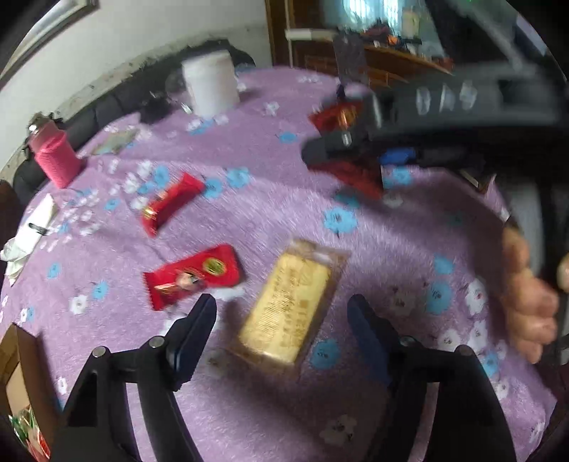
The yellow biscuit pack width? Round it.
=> 4 centimetres
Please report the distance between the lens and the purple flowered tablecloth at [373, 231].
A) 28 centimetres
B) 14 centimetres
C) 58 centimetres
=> B
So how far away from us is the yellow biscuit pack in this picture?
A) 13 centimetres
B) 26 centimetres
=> A
